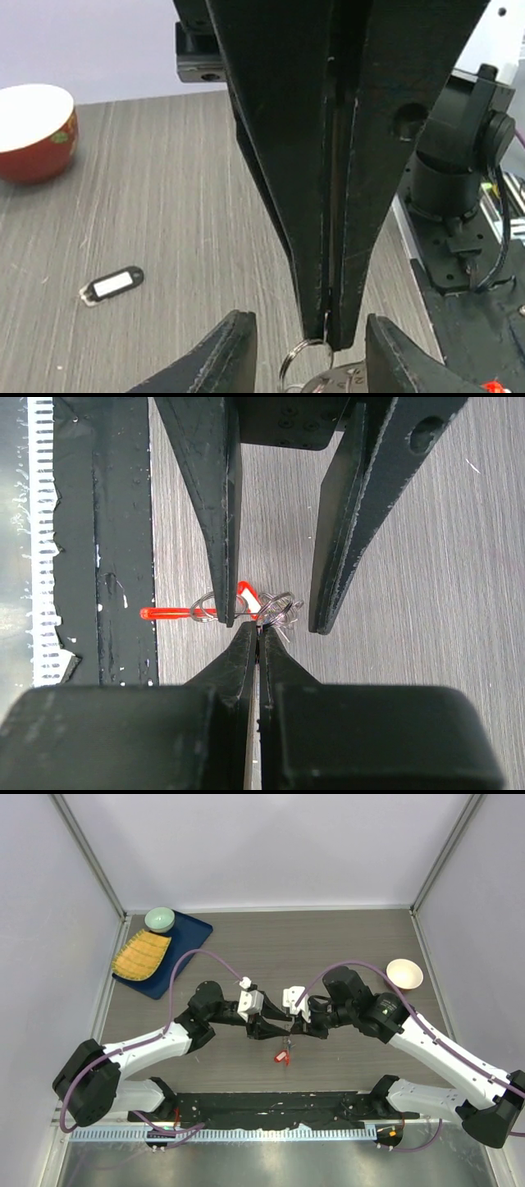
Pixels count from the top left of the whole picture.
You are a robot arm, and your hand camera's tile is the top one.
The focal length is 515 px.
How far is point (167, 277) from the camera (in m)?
0.44
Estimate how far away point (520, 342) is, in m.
0.39
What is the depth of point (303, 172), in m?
0.12
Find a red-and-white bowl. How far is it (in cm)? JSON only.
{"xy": [17, 131], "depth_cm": 52.7}
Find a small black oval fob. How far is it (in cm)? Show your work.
Pixel: (111, 286)
Opposite edges: (81, 298), (143, 271)
Size in pixels = sqrt((143 - 81)^2 + (298 - 271)^2) = 68 px
Real size: about 5.5 cm
Depth = focal length * real size / size in pixels = 515 * 5.5 / 68 = 41.7 cm
